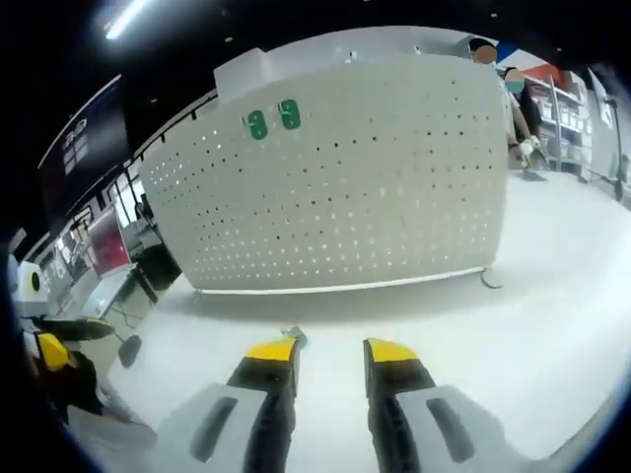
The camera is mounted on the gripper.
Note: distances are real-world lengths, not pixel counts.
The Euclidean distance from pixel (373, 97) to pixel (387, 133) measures 5.4 centimetres.
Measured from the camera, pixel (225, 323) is 36.6 centimetres away.
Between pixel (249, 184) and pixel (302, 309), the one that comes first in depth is pixel (249, 184).
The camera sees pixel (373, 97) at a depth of 21.8 centimetres.
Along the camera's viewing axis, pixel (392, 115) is 22.7 centimetres out.
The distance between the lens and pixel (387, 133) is 24.1 centimetres.
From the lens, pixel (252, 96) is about 23.0 centimetres away.
